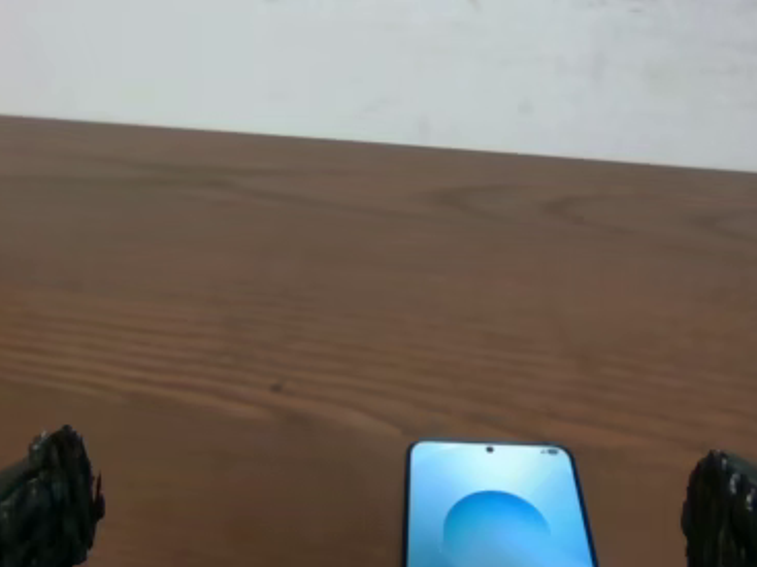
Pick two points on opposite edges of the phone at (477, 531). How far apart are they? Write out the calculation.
Real span ≈ 7.3 cm
Opposite edges: (405, 531), (588, 531)
Span in pixels = 588 - 405 = 183 px
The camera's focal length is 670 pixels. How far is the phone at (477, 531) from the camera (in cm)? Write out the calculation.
Distance = focal length * real span / span in pixels = 670 * 7.3 / 183 = 26.7 cm
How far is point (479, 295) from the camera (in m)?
0.418
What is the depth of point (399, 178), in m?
0.561
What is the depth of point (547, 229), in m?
0.491
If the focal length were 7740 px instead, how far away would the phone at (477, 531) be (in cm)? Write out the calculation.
Distance = focal length * real span / span in pixels = 7740 * 7.3 / 183 = 308.8 cm
